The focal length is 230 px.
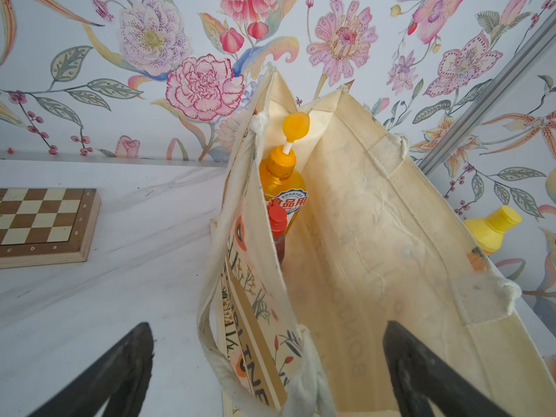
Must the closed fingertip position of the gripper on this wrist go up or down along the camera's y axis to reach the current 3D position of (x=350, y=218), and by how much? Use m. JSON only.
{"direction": "up", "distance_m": 0.037}

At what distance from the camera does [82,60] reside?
381 millimetres

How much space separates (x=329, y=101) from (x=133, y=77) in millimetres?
372

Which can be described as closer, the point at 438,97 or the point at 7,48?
the point at 7,48

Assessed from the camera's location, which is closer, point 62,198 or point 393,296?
point 393,296

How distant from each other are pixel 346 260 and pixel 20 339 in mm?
424

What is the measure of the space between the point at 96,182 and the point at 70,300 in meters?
0.22

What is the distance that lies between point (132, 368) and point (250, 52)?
498mm

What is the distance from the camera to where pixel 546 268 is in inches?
23.26

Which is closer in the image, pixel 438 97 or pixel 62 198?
pixel 62 198

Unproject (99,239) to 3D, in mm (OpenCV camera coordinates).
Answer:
(-305, 50, 388)

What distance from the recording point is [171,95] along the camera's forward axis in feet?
1.51

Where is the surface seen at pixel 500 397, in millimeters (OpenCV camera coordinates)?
(144, 115, 160)

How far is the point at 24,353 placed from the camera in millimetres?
280

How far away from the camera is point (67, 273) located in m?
0.34

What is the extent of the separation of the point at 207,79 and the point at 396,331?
1.655 feet

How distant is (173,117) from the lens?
495 mm

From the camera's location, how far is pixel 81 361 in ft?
0.96

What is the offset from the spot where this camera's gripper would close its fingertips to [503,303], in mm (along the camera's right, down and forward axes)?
(157, 13, 70)

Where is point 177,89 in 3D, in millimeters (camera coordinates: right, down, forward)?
(-203, -224, 456)

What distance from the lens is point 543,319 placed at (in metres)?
0.60

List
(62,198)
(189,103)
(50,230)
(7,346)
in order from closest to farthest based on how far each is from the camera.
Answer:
(7,346) → (50,230) → (62,198) → (189,103)

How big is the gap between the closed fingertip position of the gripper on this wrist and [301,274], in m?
0.29

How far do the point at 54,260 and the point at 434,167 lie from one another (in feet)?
3.36

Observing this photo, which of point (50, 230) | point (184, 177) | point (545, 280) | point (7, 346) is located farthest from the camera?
point (545, 280)

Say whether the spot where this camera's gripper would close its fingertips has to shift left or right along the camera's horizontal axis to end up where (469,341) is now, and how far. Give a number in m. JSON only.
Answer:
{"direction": "right", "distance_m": 0.145}

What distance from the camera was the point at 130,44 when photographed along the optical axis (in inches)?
15.12
